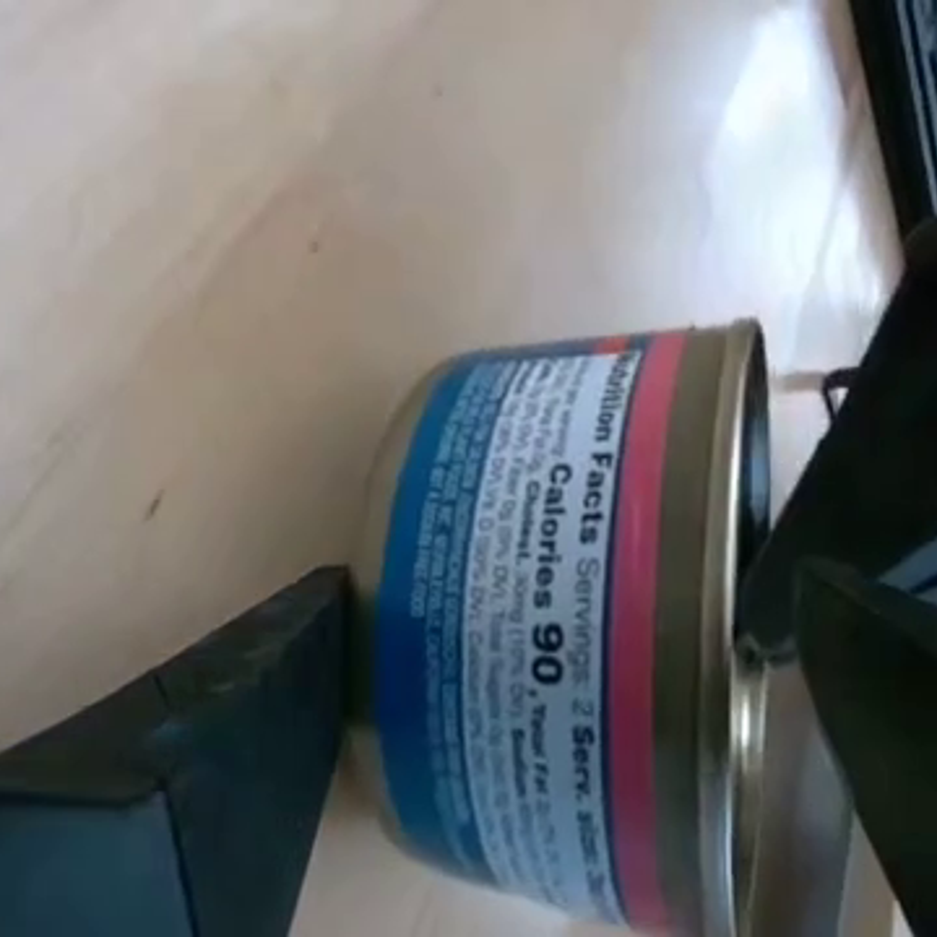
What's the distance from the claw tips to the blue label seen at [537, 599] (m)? 0.011 meters, roughly.
